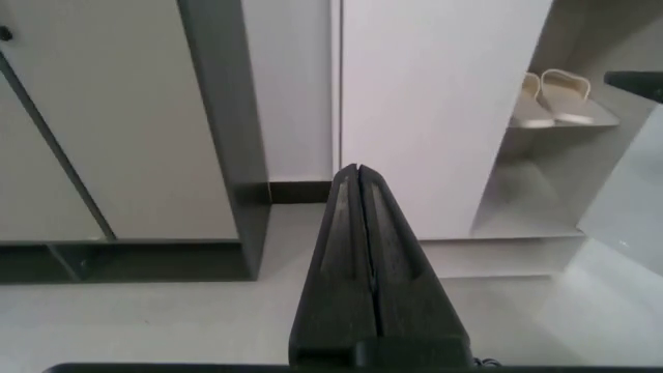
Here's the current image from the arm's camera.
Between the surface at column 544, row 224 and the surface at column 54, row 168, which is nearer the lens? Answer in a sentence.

Of the surface at column 54, row 168 and the surface at column 544, row 224, nearest the camera position is the surface at column 54, row 168.

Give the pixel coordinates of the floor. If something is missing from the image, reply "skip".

column 155, row 321

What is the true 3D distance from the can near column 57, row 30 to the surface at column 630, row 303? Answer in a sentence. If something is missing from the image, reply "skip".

skip

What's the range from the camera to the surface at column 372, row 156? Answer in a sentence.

The surface at column 372, row 156 lies at roughly 49.9 centimeters from the camera.

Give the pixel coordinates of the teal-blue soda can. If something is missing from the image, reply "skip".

skip

